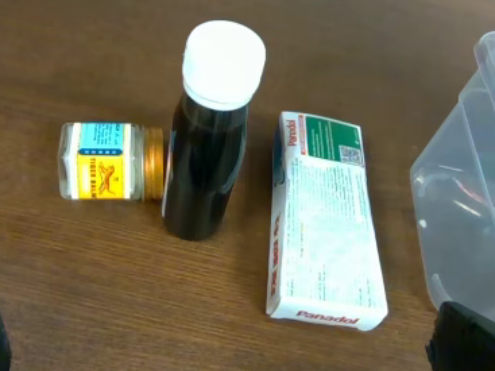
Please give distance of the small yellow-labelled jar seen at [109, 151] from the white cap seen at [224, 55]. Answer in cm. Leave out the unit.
8.2
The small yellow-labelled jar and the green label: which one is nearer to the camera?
small yellow-labelled jar
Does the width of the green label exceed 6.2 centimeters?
No
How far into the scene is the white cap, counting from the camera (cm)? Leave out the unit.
16.0
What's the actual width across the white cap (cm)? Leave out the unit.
2.9
